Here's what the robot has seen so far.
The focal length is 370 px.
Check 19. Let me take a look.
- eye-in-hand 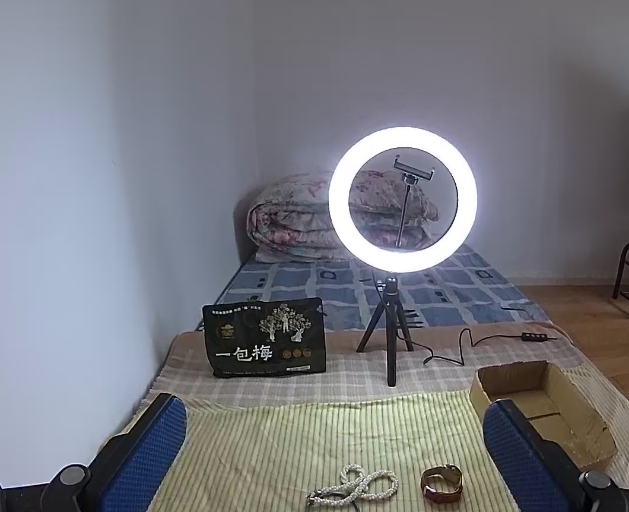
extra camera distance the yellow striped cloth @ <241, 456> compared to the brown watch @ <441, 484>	2.9in
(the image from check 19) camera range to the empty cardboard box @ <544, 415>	19.7in
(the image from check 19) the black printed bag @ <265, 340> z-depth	27.1in
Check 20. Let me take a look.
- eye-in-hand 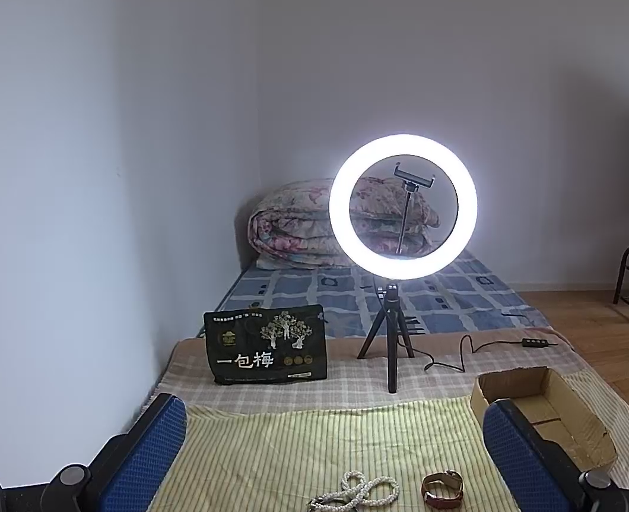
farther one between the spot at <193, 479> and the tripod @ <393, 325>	the tripod @ <393, 325>
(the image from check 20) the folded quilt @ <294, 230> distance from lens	55.1in
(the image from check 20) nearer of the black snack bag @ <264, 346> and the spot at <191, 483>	the spot at <191, 483>
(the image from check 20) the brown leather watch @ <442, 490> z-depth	16.0in
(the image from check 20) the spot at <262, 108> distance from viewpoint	70.1in
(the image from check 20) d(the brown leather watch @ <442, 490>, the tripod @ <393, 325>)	13.2in
